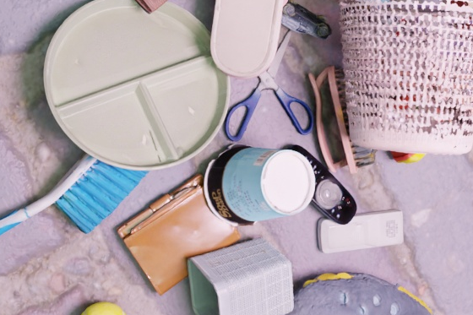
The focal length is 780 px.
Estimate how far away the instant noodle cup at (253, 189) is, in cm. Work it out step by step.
Edges: (204, 183), (316, 183)
Actual size across the line of sight ~ 14.1 cm
Apparent size = 316 - 204 = 112 px
Depth = focal length * actual size / apparent size = 780 * 14.1 / 112 = 98.2 cm
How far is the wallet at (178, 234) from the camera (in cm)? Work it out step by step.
Edges: (149, 282), (235, 225)
Actual size across the line of sight ~ 13.5 cm
Apparent size = sqrt((235 - 149)**2 + (282 - 225)**2) = 103 px
Depth = focal length * actual size / apparent size = 780 * 13.5 / 103 = 102.2 cm
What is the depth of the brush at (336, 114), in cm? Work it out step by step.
Edges: (312, 74), (353, 173)
Actual size across the line of sight ~ 14.6 cm
Apparent size = sqrt((353 - 312)**2 + (173 - 74)**2) = 107 px
Depth = focal length * actual size / apparent size = 780 * 14.6 / 107 = 106.4 cm
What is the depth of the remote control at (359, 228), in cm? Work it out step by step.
Edges: (316, 237), (403, 226)
Actual size across the line of sight ~ 12.3 cm
Apparent size = sqrt((403 - 316)**2 + (237 - 226)**2) = 88 px
Depth = focal length * actual size / apparent size = 780 * 12.3 / 88 = 109.0 cm
